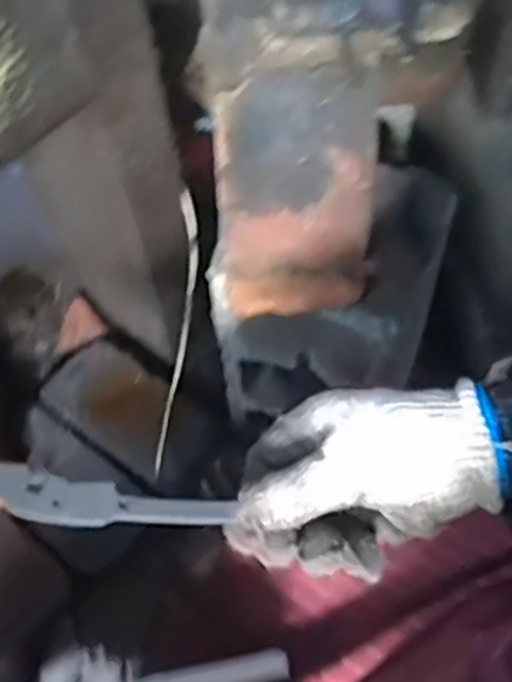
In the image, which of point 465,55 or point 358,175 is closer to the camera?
point 358,175

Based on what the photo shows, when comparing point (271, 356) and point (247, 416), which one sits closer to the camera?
point (271, 356)

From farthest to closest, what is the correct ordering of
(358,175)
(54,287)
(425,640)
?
(54,287) → (358,175) → (425,640)

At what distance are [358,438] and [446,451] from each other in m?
0.04

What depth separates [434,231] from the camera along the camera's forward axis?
2.218 feet

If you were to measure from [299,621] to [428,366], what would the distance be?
57.7 cm

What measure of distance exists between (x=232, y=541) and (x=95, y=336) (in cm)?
71.9

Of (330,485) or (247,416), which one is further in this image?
(247,416)

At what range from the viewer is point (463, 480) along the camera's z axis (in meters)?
0.36

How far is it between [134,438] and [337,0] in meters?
0.57

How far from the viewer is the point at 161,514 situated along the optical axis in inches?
14.47

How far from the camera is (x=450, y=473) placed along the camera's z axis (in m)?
0.35

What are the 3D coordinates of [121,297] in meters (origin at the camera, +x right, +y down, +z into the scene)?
(-0.179, -0.058, 1.009)

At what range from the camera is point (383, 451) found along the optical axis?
358 mm

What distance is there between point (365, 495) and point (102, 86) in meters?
0.44

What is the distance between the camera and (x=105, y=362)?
988mm

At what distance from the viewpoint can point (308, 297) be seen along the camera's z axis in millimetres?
612

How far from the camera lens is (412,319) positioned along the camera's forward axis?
0.67 metres

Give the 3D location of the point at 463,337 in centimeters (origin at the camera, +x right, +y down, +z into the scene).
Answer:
(25.3, -0.4, 92.1)

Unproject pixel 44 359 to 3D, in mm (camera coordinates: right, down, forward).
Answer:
(-292, 25, 1053)

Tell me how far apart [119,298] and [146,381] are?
11.8 cm

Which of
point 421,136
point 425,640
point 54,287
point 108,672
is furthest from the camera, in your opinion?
point 54,287

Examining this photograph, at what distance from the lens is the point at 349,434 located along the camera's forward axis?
0.36 meters
